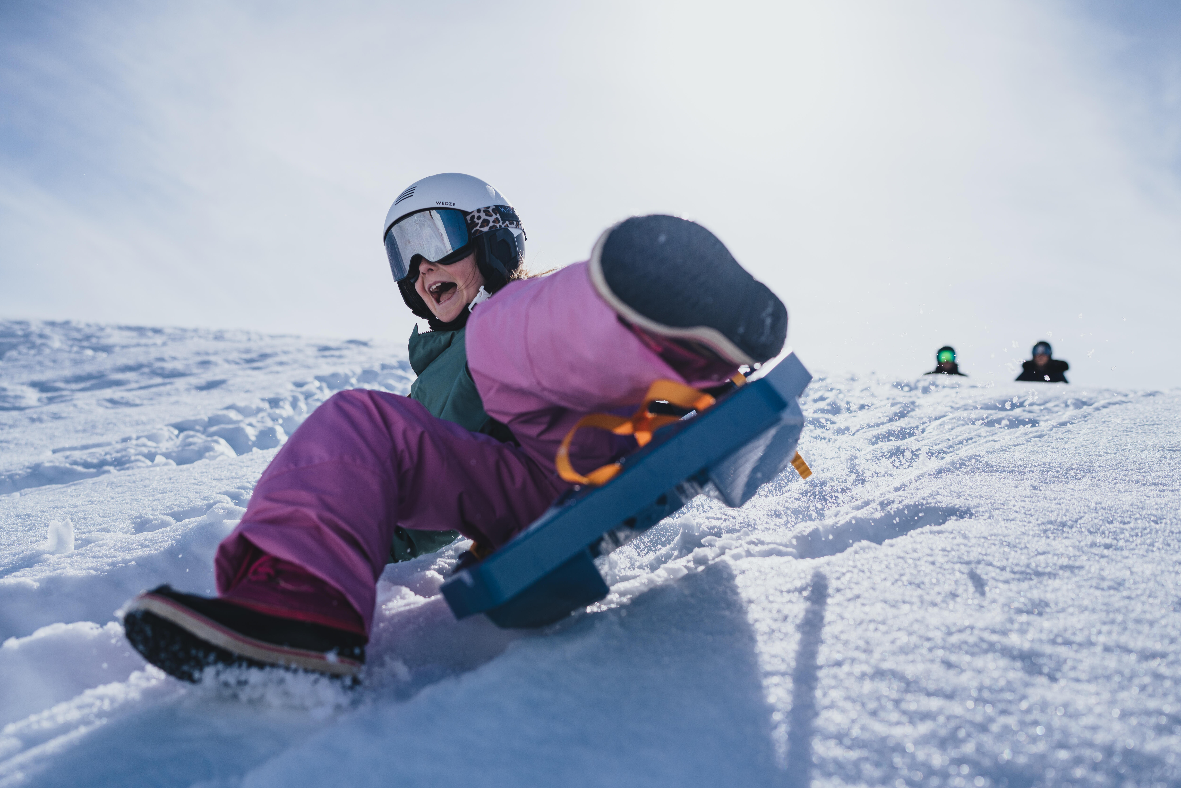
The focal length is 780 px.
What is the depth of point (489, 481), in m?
1.00
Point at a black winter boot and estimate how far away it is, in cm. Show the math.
Location: (234, 637)
Opposite edges: (123, 623), (364, 653)
Span in the image = √((364 − 123)² + (653 − 623)²) = 243 px
Actual span ≈ 21.3 cm
Distance = focal length × actual span / span in the image = 780 × 21.3 / 243 = 68.4 cm
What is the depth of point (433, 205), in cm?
151.4
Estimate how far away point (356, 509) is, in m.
0.82
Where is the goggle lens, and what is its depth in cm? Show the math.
Location: (425, 240)
Opposite edges: (386, 255), (467, 222)
Span in the image = √((467 − 386)² + (255 − 222)²) = 87 px
Actual span ≈ 16.7 cm
Distance = focal length × actual span / span in the image = 780 × 16.7 / 87 = 149.7 cm
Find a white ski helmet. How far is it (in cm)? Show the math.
Location: (451, 232)
Opposite edges: (384, 239), (520, 224)
Span in the image = √((520 − 384)² + (239 − 224)²) = 137 px
Actual span ≈ 26.6 cm
Distance = focal length × actual span / span in the image = 780 × 26.6 / 137 = 151.4 cm
